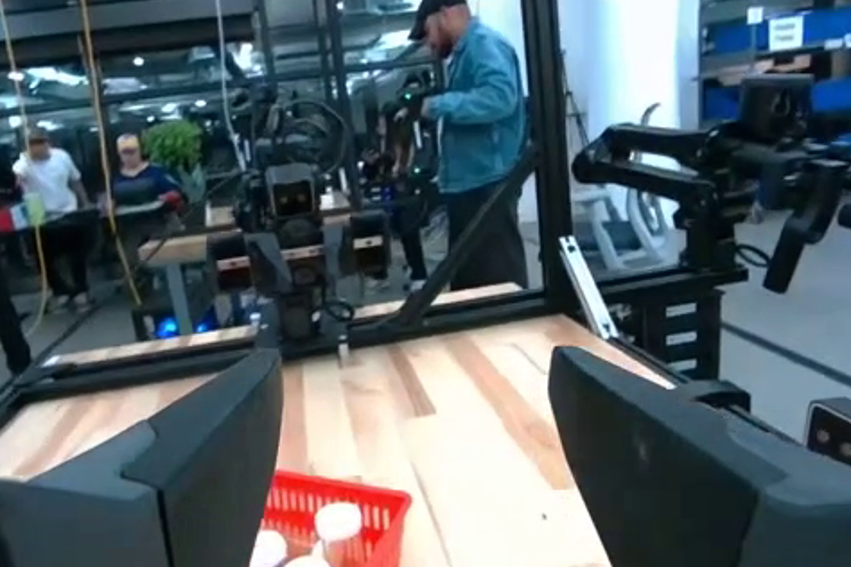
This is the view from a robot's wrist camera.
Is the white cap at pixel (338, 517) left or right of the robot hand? Left!
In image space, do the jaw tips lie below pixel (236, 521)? No.
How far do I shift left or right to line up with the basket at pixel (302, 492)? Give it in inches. Probably 2.2 inches left.
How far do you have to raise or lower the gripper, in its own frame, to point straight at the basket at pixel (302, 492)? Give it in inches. I'd say 8.7 inches down.
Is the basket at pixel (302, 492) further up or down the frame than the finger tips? In the frame, the basket at pixel (302, 492) appears further down.
